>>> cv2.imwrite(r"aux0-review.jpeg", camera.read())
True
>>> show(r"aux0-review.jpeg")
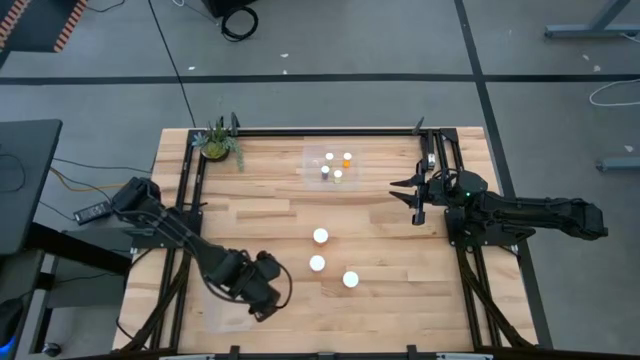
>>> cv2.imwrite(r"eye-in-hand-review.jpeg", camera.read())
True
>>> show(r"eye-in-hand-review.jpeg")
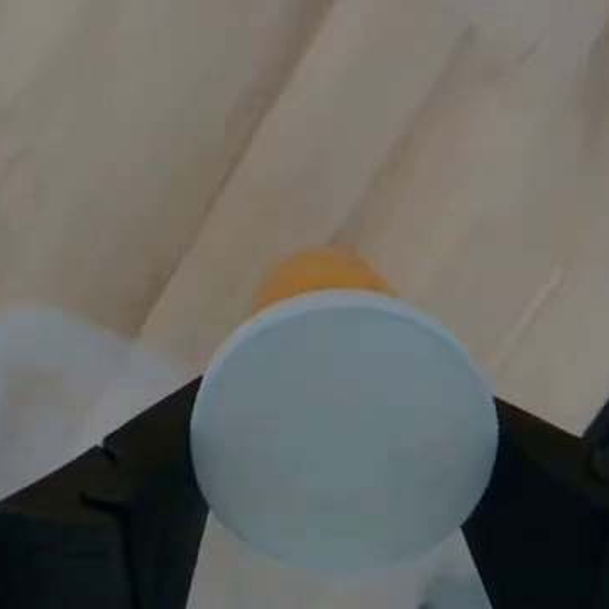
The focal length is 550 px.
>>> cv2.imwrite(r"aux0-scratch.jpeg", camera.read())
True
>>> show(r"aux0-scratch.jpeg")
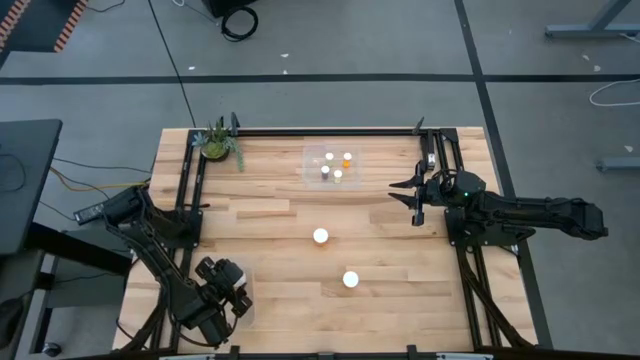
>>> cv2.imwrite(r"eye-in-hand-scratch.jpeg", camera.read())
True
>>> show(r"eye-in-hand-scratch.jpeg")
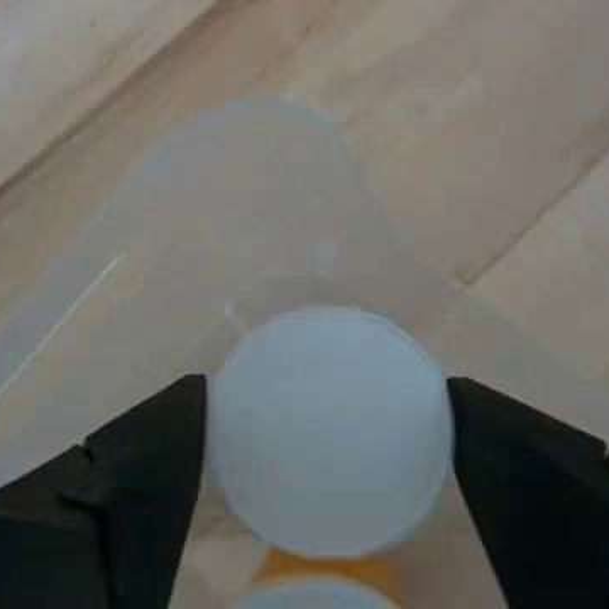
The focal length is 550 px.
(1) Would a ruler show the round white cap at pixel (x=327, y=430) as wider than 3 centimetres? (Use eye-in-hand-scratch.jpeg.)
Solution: Yes
